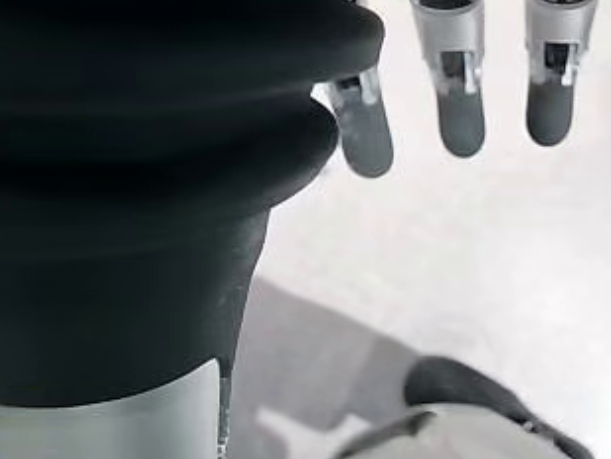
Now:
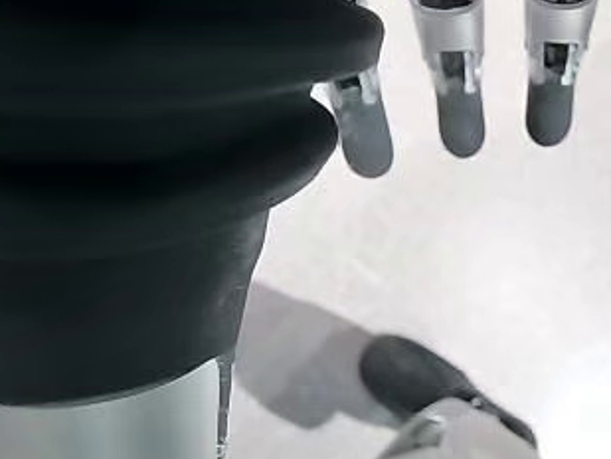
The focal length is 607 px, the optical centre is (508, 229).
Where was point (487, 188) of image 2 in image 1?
[524, 194]
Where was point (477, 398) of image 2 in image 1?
[530, 421]
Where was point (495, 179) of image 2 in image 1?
[532, 183]
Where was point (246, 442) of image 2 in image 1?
out of view
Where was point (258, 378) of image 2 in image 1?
[306, 408]
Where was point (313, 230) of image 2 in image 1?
[346, 251]
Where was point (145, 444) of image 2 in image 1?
on the gripper
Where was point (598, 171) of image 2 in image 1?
out of view
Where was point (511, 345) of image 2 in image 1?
[562, 359]
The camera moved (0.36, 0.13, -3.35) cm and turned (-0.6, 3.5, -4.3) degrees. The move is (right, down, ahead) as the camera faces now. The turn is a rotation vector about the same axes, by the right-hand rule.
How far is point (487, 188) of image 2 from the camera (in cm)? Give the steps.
Same point in image 1: (524, 194)
Lens distortion: small
Corrected for the turn = (524, 194) rotated by (0.6, -3.5, 4.3) degrees = (490, 188)
Disparity in x = 490 - 487 = 3 px, too small to triangulate
Depth by eye ≈ 54.6 cm
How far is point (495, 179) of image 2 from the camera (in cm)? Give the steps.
Same point in image 1: (532, 183)
Lens distortion: small
Corrected for the turn = (532, 183) rotated by (0.6, -3.5, 4.3) degrees = (499, 177)
Disparity in x = 499 - 495 = 4 px, too small to triangulate
Depth by eye ≈ 54.7 cm
